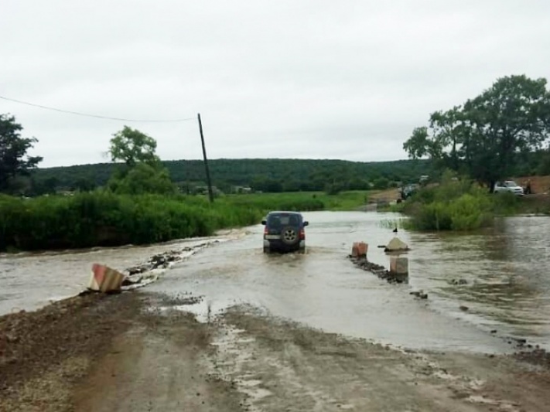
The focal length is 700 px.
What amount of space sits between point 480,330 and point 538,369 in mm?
3368

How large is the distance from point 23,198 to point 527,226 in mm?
34325

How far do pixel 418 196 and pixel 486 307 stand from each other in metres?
47.9

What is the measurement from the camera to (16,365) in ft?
31.3

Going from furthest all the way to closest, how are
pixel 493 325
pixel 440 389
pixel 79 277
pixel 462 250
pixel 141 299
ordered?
pixel 462 250
pixel 79 277
pixel 141 299
pixel 493 325
pixel 440 389

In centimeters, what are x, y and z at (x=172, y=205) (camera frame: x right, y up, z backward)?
(-749, 6, -5146)

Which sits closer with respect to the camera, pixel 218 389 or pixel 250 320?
pixel 218 389

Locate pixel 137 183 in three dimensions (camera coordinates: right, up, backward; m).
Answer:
(-13.68, 2.23, -70.26)

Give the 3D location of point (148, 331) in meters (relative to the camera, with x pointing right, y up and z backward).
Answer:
(-2.12, -2.10, -11.80)

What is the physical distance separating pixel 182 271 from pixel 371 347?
14.1 m

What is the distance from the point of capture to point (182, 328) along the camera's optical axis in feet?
39.4

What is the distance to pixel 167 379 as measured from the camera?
8.27m

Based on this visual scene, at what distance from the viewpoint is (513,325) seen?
12720 millimetres

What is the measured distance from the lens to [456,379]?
799 cm

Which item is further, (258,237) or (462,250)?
(258,237)

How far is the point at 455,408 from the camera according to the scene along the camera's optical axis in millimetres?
6728

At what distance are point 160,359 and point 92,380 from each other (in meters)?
1.20

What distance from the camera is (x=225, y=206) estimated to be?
68411mm

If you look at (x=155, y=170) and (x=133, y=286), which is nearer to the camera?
(x=133, y=286)

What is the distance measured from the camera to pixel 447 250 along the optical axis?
30976 mm

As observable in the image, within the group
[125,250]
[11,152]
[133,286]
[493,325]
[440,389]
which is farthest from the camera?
[11,152]

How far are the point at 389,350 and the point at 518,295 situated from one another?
794 centimetres

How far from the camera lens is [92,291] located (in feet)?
60.2
